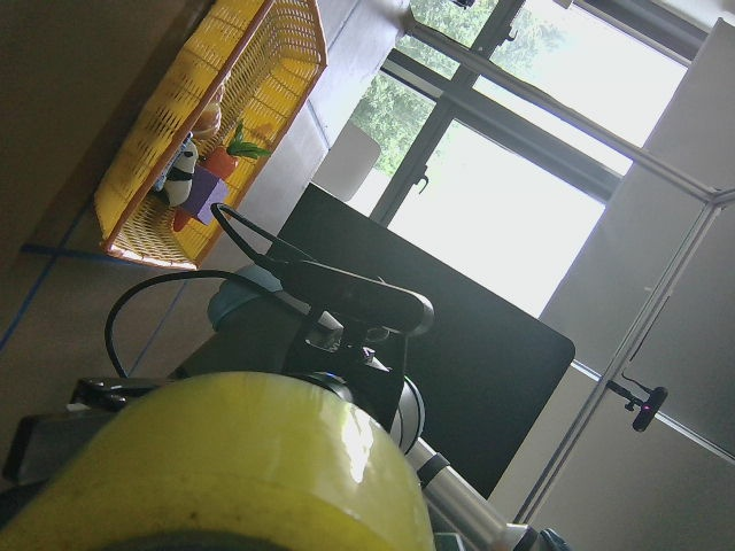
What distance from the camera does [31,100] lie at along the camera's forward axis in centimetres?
45.6

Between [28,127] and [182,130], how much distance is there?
14.3 cm

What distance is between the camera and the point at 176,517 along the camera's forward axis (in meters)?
0.097

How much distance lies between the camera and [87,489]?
10.1 cm

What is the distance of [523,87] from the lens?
1.360 metres

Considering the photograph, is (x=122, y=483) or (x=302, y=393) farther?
(x=302, y=393)

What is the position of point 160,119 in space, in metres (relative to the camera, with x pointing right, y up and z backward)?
(-0.226, 0.173, -0.582)

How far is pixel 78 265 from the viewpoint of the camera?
25.81 inches

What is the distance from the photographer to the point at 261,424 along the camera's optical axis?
11.9cm

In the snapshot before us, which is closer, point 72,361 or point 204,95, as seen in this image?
point 204,95

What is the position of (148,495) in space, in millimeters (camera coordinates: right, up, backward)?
(-41, -40, -99)

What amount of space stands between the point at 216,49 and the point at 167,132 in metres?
0.107

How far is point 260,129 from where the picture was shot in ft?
2.758

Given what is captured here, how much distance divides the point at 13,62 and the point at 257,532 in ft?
1.534

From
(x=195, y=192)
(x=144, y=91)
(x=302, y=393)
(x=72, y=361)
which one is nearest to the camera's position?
(x=302, y=393)

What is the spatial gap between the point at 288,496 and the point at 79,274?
26.24 inches

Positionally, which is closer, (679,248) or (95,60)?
(95,60)

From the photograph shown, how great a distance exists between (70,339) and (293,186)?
0.680m

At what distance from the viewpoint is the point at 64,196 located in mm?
563

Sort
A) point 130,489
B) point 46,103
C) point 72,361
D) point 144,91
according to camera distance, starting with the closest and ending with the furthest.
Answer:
point 130,489 < point 46,103 < point 144,91 < point 72,361

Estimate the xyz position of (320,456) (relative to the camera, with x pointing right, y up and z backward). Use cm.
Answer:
(-1.0, -3.8, -11.5)

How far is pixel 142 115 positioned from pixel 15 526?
22.50 inches

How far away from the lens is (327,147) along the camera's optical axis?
1388 millimetres
